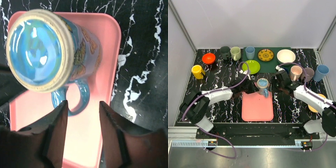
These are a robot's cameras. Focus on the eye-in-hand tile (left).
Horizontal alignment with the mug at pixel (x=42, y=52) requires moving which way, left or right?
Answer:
left
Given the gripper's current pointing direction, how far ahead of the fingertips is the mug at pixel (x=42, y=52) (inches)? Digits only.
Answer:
1.0
